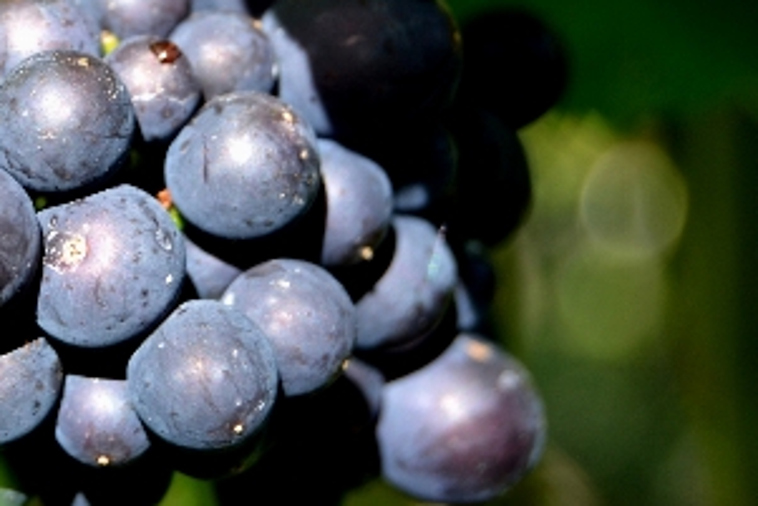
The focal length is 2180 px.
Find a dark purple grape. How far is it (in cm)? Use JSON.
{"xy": [363, 51], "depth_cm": 18.1}
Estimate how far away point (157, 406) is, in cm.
17.0
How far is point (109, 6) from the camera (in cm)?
19.1
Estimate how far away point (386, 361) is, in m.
0.20
